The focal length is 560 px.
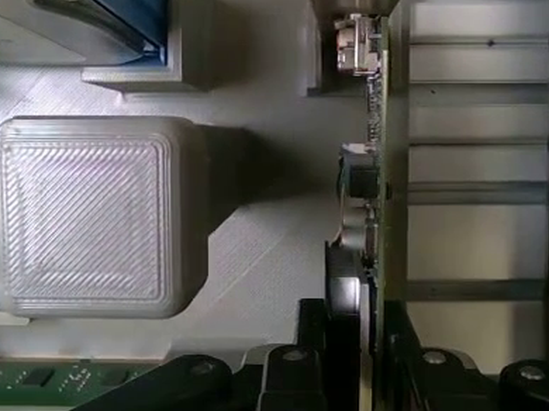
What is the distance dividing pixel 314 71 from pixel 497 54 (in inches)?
3.38

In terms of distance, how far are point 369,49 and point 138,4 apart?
0.215 feet

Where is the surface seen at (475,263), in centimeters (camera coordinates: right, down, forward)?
(8.1, 2.3, 22.0)

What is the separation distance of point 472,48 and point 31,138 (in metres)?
0.18

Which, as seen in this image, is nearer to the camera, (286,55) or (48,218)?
(48,218)

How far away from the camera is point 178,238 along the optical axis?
7.7 cm

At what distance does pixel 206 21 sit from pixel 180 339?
0.12 m

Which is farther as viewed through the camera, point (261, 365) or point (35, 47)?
point (35, 47)

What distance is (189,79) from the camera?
183 mm

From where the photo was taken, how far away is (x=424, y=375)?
10.4cm

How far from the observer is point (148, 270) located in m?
0.08

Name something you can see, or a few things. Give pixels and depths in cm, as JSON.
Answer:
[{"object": "card", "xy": [372, 178], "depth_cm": 14.3}, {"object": "green memory stick", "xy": [9, 376], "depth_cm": 21.9}]

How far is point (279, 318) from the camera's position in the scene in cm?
22.2

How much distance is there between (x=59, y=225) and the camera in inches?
2.98

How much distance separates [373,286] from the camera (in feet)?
0.46

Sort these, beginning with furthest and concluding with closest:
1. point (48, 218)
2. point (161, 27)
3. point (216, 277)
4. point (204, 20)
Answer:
point (216, 277) > point (204, 20) > point (161, 27) > point (48, 218)

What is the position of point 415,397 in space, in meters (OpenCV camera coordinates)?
(0.025, 0.034, 0.098)

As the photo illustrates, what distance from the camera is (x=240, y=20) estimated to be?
0.21 metres
